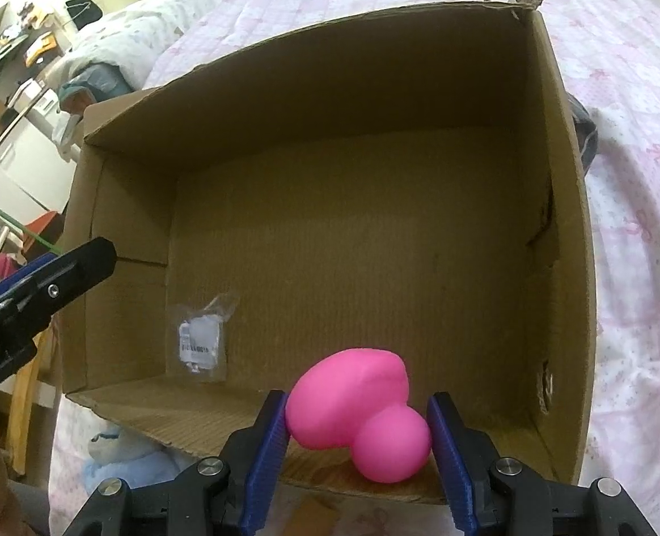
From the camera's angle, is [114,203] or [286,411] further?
[114,203]

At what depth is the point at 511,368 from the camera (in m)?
0.164

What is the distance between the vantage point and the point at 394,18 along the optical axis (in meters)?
0.115

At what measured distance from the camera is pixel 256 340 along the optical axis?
0.747 feet

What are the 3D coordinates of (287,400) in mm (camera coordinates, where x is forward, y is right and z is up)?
(104, -14, -42)

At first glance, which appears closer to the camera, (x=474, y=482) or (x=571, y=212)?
(x=474, y=482)

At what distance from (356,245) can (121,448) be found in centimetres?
21.0

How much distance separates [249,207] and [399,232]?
112 mm

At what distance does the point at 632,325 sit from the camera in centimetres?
15.3

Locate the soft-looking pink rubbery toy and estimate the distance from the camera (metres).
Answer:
(358, 410), 0.095 metres

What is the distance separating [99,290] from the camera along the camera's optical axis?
0.214 metres

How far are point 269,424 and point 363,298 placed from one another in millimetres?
123

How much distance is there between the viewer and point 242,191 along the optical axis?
25.5 cm

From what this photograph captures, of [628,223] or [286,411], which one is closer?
[286,411]

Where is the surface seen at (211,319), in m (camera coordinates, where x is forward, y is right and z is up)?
(0.242, -0.087, -0.035)

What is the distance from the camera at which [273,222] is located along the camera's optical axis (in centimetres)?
24.0

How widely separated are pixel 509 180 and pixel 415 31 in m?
0.105

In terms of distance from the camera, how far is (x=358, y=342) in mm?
201
